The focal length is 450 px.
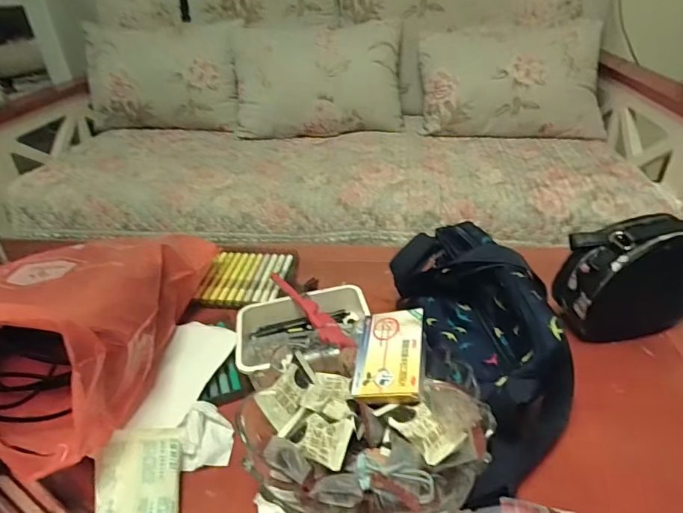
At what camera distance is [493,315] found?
504 mm

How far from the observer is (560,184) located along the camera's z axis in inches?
43.98

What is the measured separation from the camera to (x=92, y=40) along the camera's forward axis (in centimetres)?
154.6

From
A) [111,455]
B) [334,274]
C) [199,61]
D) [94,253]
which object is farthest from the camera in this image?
[199,61]

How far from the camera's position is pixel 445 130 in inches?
56.10

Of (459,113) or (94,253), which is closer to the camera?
(94,253)

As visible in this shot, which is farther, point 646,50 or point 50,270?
point 646,50

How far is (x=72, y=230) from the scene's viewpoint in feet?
4.00

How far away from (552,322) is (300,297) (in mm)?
316

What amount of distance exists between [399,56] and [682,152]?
0.88 metres

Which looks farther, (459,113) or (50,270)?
(459,113)

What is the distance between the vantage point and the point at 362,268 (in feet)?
3.75

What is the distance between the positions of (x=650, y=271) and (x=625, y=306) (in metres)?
0.05

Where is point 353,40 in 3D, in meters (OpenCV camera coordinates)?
(0.038, -0.699, 1.455)

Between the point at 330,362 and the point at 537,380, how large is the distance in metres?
0.22

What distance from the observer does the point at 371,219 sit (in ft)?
3.67

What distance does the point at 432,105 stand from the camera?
4.694 ft

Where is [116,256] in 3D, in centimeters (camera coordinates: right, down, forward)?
(-28.3, 0.0, 56.4)

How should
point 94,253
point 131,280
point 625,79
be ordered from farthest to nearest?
point 625,79 > point 94,253 > point 131,280

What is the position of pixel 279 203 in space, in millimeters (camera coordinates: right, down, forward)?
(-161, -136, 1154)

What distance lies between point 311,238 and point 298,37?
678mm

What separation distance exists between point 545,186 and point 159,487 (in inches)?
41.08

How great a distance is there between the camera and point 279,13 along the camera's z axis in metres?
1.55
